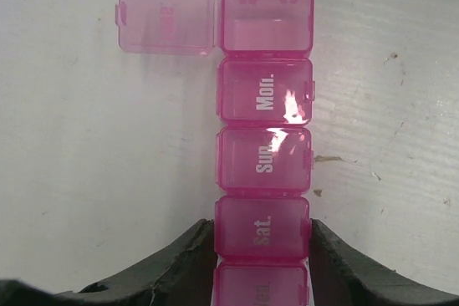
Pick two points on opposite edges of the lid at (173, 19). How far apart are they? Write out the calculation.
True size ≈ 4.1 cm
Edges: (115, 17), (213, 21)
Size in pixels = √((213 - 115)² + (21 - 17)²) = 98 px
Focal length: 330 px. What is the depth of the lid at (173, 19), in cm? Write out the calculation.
Depth = focal length × true size / size in pixels = 330 × 4.1 / 98 = 13.8 cm
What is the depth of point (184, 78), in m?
0.161
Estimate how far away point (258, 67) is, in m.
0.133
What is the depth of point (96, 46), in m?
0.165
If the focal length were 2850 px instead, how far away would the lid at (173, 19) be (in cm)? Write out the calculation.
Depth = focal length × true size / size in pixels = 2850 × 4.1 / 98 = 119.2 cm
